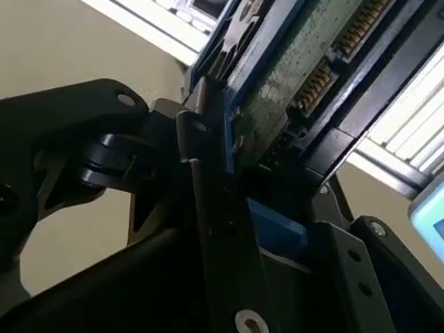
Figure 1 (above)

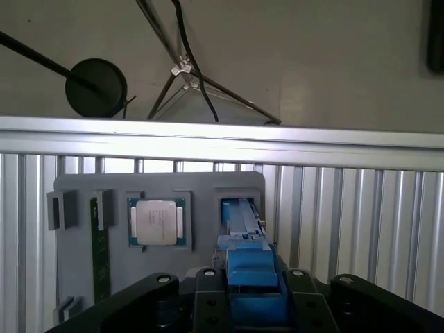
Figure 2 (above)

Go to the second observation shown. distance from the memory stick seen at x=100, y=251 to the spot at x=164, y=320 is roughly 7.3in
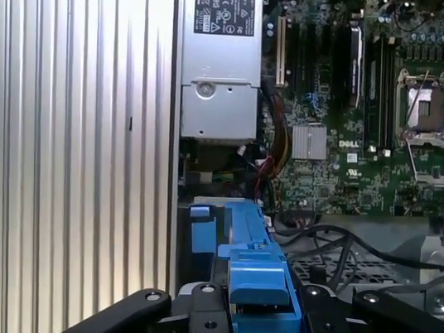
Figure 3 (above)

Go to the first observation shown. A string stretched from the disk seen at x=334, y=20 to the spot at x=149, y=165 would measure 2.2in.
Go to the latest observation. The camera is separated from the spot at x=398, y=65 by 16.6in.
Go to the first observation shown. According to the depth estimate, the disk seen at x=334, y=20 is 4.1in from the camera.
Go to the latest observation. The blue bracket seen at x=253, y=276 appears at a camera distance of 4.0in.
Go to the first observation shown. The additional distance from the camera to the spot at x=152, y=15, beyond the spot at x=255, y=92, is 11.2in.
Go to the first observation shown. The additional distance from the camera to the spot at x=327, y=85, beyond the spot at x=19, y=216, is 1.5in.
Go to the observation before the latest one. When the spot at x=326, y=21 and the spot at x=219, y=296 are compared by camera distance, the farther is the spot at x=326, y=21.
